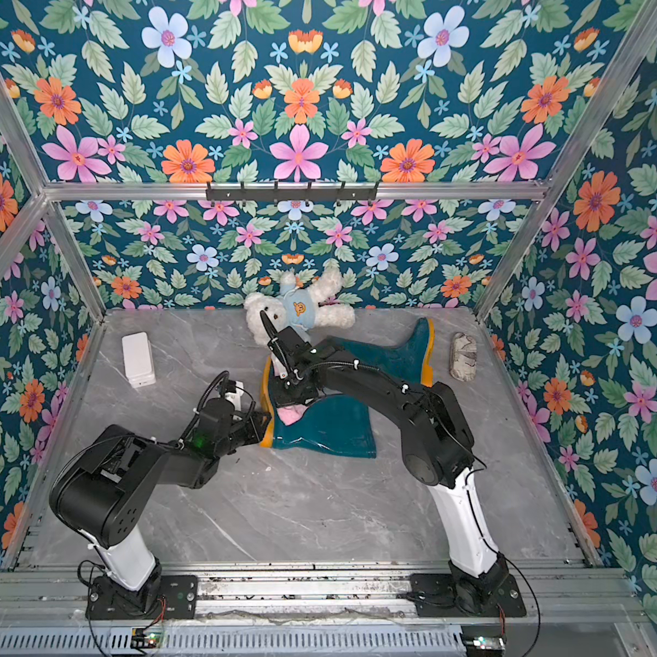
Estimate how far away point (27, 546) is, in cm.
83.6
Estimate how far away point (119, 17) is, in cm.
70.5
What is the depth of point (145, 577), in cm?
64.0
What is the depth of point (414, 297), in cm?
124.0
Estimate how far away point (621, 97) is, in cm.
77.8
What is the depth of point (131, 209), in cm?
100.4
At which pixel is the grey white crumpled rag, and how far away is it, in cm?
(462, 353), 107.6 cm
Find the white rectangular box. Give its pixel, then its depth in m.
(137, 348), 1.075 m
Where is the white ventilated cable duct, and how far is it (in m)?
(0, 642), 0.713 m
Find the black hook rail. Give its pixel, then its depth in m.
(309, 193), 0.935 m
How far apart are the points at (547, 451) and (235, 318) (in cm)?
88.5
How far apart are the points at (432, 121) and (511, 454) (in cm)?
76.3
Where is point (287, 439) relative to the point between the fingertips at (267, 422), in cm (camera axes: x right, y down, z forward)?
4.6, 3.3, -3.0
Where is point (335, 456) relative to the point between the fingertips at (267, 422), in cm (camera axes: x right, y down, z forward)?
16.0, 7.8, -0.6
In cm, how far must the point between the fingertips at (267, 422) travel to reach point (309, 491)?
17.9
